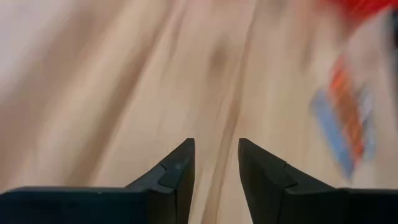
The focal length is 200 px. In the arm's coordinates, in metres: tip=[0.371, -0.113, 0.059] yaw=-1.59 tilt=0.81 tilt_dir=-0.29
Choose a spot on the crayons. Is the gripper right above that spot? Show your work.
Crayons: at (345, 121)
Going straight down, the gripper lands at: (191, 167)
Gap right in the image ≈ 0.179 m
Gap up in the image ≈ 0.057 m
Image right, in the arm's axes = (cos(yaw), sin(yaw)) = (cos(-1.59), sin(-1.59)) = (-0.019, -1.000)
Image up, in the arm's axes = (-sin(yaw), cos(yaw)) = (1.000, -0.019)
Move = gap right * image right + gap up * image up = 0.179 * (-0.019, -1.000) + 0.057 * (1.000, -0.019) = (0.054, -0.180) m
New position = tip + move = (0.371, -0.113) + (0.054, -0.180) = (0.425, -0.293) m
Length of the move = sqrt(0.054^2 + (-0.180)^2) = 0.188 m
Lined up (within 0.02 m)? 0.188 >= 0.02, so no
